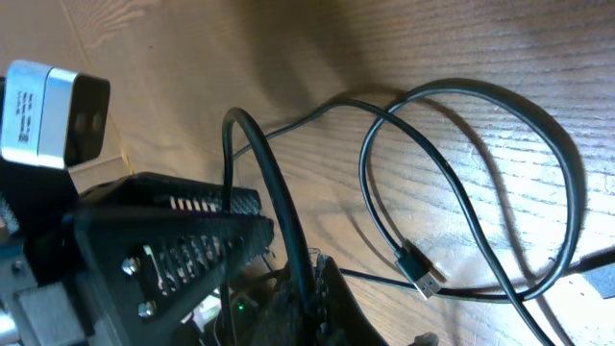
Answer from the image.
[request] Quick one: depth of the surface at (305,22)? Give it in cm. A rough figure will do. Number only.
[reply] 20
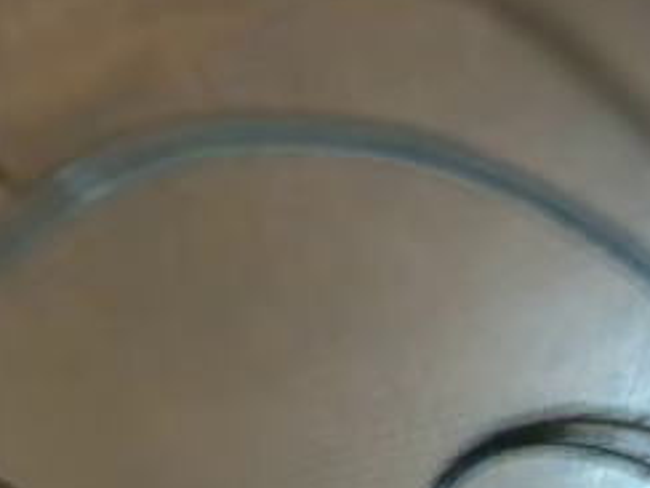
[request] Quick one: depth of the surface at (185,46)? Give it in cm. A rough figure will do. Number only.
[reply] 24
